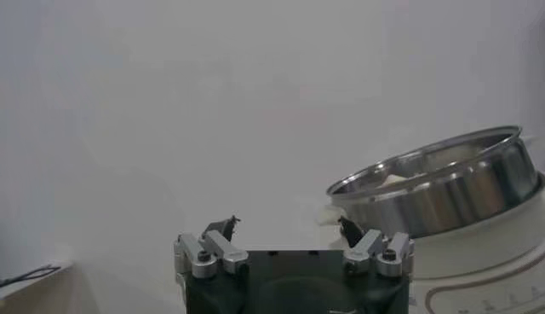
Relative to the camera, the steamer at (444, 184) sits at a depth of 31.5 cm.
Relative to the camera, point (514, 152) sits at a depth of 32.0 cm.
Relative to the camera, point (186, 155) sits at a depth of 72.2 cm.
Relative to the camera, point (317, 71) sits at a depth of 75.6 cm.
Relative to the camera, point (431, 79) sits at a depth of 77.7 cm.
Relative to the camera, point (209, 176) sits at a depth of 72.7 cm.
